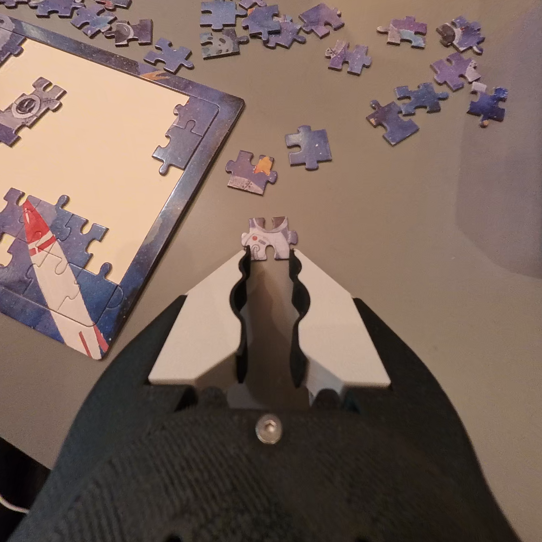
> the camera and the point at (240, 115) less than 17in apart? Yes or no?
Yes
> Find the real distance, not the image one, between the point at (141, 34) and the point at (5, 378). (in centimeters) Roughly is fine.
28cm
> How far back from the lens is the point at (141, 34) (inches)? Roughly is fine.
8in
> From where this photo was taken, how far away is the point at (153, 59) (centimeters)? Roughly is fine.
19cm
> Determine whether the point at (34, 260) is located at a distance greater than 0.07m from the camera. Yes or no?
Yes
